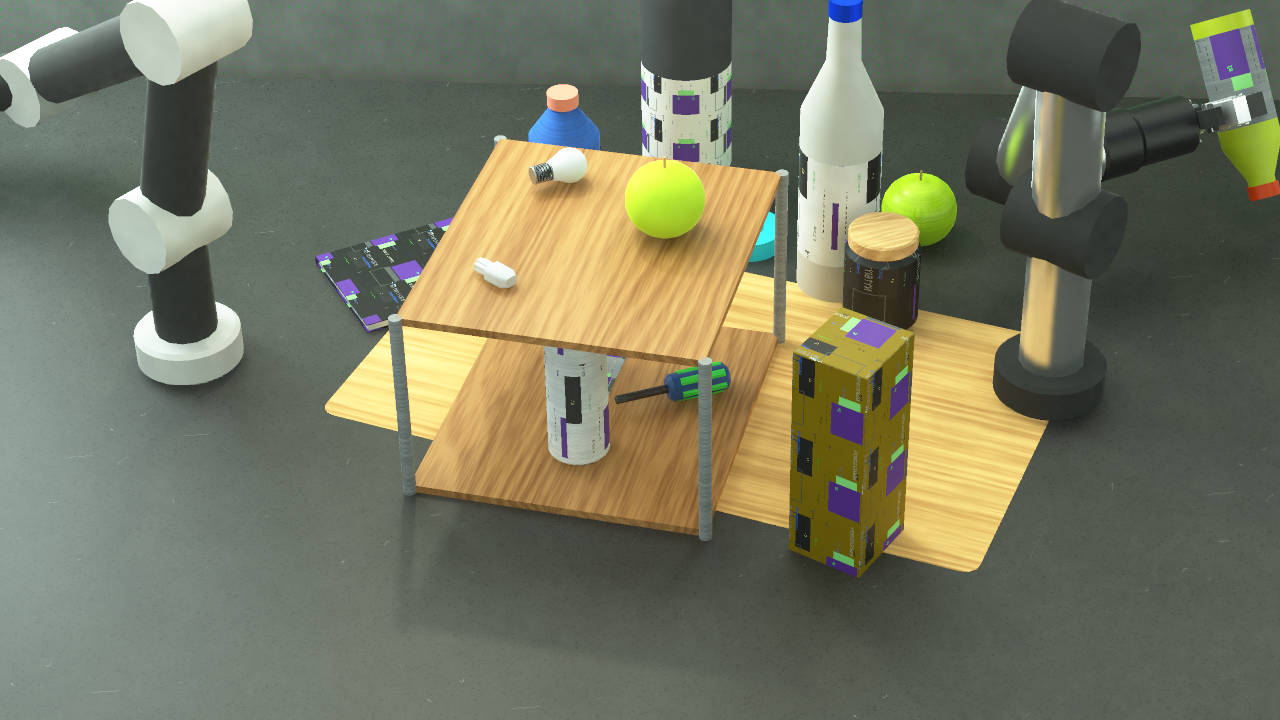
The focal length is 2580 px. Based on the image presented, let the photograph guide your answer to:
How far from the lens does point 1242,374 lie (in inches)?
91.52

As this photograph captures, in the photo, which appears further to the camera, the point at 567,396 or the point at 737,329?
the point at 737,329

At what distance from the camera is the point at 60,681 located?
2.022m

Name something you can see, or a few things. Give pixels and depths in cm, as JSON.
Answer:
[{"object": "box", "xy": [849, 440], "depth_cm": 203.1}]

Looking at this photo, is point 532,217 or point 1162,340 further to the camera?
point 1162,340

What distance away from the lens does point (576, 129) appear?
8.042 ft

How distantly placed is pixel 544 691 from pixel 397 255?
24.54 inches

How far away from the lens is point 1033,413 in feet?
7.441

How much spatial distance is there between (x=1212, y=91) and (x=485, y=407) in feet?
2.491

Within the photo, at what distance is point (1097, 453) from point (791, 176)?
52.1cm

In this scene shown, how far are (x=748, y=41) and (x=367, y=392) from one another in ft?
2.199

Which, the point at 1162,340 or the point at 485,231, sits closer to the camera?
the point at 485,231

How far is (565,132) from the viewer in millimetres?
2448

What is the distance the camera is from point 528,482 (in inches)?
86.73

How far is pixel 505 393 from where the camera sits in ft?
7.569

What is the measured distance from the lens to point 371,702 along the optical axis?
199.7cm

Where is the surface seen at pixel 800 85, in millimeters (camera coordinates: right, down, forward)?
(173, -296, 2778)

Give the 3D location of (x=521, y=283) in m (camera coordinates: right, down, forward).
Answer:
(-0.098, -0.063, 2.139)
